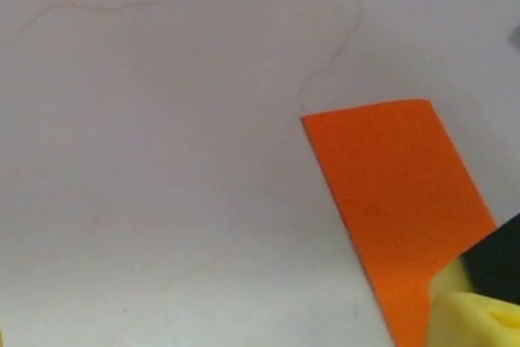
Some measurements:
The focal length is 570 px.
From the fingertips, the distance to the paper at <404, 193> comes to 26.3 cm.
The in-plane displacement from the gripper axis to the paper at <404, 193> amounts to 11.4 cm to the right and 11.3 cm down.
